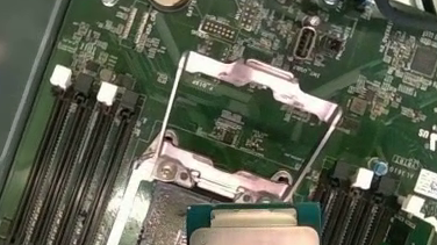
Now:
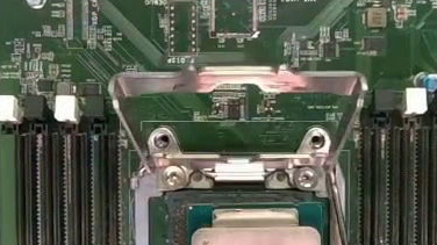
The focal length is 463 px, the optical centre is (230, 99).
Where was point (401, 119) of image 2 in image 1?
[349, 187]
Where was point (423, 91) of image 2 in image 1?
[372, 173]
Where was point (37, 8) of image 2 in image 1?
[107, 6]
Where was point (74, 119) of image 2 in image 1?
[110, 103]
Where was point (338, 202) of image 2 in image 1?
hidden
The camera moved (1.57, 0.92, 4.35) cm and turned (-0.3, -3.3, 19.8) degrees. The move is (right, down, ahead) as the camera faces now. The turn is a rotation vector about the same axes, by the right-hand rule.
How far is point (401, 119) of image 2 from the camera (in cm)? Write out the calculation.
In image 1: (349, 187)
Lens distortion: small
With the camera's turn undone = (349, 187) rotated by (0.3, 3.3, -19.8) degrees = (400, 135)
Shift in y = 135 − 119 = 16 px
Pixels from centre = 135 − 99 = 36 px
Depth = (focal length × move down − pixels from centre × move ahead) / shift = (463 × 0.92 − 36 × 4.35) / 16 = (425.96 − 156.6) / 16 = 269.36 / 16 = 16.8 cm
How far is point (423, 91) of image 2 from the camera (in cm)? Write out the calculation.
In image 1: (372, 173)
Lens distortion: small
With the camera's turn undone = (372, 173) rotated by (0.3, 3.3, -19.8) degrees = (418, 114)
Shift in y = 114 − 91 = 23 px
Pixels from centre = 114 − 99 = 15 px
Depth = (focal length × move down − pixels from centre × move ahead) / shift = (463 × 0.92 − 15 × 4.35) / 23 = (425.96 − 65.25) / 23 = 360.71 / 23 = 15.7 cm
